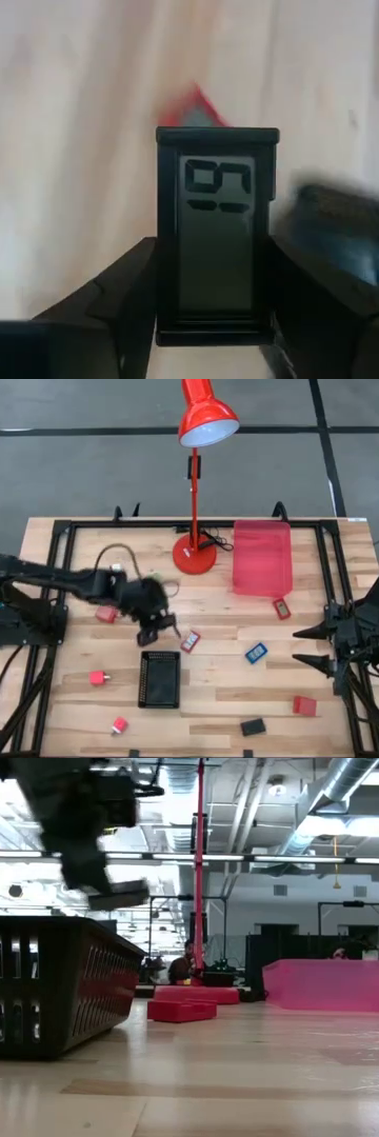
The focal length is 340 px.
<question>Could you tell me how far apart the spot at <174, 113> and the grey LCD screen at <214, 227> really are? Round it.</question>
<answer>Roughly 15 centimetres.</answer>
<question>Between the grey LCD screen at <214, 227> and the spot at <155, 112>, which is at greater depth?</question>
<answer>The spot at <155, 112>.</answer>
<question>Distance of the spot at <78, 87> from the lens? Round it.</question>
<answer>Roughly 22 centimetres.</answer>
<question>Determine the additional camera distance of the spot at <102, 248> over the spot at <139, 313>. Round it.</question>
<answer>Roughly 14 centimetres.</answer>
